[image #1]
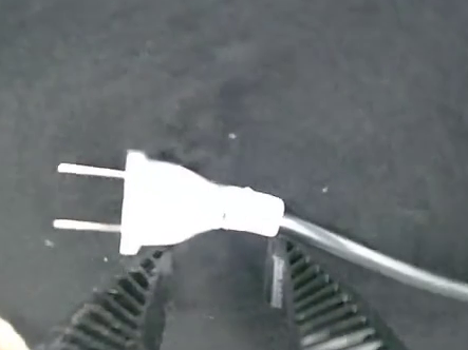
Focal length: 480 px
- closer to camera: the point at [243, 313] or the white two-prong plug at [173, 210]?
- the white two-prong plug at [173, 210]
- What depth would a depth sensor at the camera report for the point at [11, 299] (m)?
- 0.142 metres
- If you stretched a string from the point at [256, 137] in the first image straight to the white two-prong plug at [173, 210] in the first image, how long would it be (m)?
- 0.025 metres
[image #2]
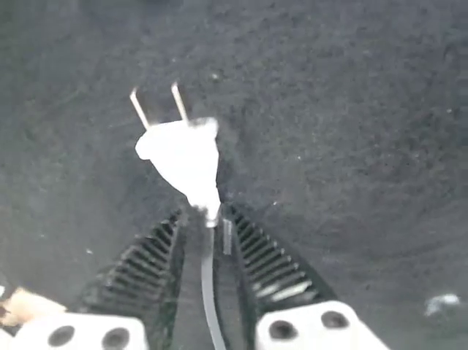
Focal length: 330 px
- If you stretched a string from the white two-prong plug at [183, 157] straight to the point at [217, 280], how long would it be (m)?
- 0.058 metres
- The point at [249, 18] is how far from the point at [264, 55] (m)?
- 0.011 metres
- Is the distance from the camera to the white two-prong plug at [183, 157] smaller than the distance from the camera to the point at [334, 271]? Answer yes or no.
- yes
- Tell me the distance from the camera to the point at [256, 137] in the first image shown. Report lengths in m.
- 0.110 metres
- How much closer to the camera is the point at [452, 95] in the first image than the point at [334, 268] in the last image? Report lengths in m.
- 0.026 metres
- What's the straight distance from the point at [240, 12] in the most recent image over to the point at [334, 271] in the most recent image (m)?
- 0.098 metres
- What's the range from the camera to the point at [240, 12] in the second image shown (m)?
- 0.088 metres
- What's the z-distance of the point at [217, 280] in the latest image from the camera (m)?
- 0.134 metres
